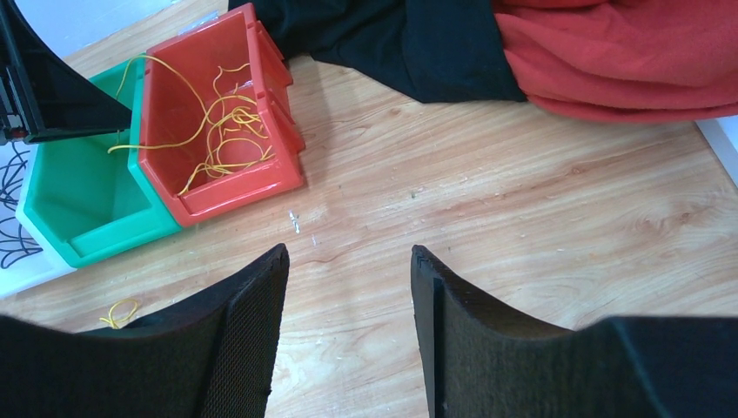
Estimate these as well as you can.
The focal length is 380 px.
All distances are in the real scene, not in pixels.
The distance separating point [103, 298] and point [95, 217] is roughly 8.3cm.
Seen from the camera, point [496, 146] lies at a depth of 30.4cm.
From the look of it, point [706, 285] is 22.6cm from the camera.
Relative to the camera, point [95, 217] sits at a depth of 38.1cm.
